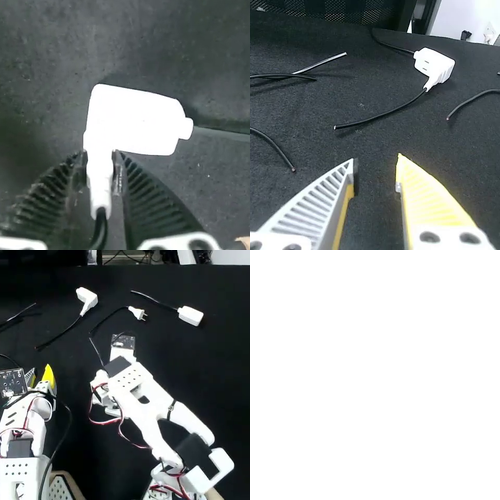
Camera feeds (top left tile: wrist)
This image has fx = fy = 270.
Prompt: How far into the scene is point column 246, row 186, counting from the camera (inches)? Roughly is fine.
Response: 7 in.

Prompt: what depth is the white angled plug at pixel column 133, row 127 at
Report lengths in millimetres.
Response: 134 mm.

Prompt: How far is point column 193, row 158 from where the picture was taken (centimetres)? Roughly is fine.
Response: 16 cm.

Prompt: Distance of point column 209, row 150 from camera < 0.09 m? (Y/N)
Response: N.

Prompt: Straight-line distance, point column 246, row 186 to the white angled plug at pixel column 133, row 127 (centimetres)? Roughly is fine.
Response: 9 cm.

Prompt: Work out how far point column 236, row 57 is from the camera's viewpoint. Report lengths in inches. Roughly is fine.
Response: 5 in.

